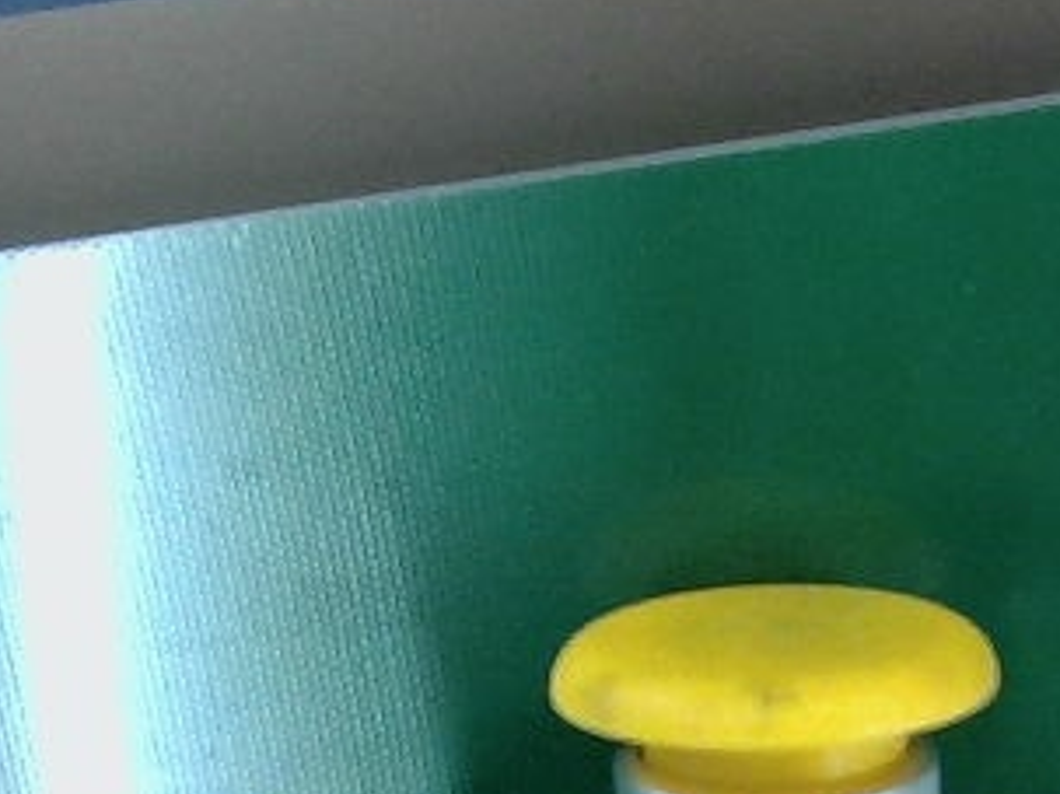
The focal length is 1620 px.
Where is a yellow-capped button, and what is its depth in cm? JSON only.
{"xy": [753, 690], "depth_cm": 14.6}
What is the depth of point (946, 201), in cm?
15.5
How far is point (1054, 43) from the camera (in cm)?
21.9
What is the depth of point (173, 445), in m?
0.164
